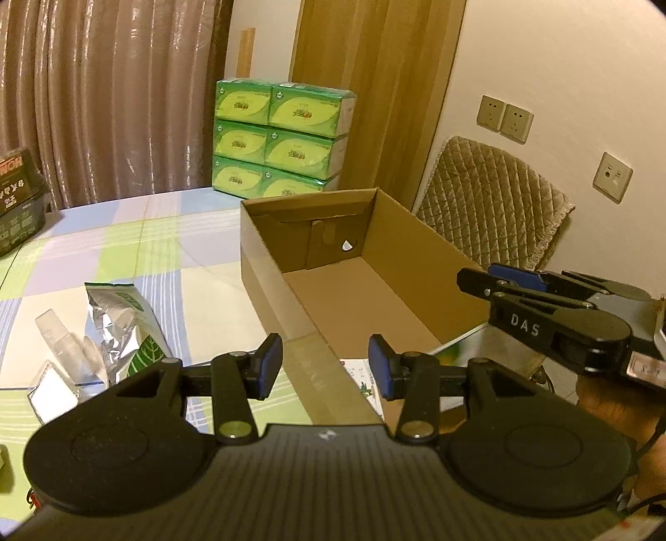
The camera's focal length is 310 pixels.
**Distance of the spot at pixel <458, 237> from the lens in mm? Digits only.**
797

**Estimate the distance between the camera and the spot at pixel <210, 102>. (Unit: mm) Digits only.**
1201

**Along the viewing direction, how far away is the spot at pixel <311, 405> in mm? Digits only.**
274

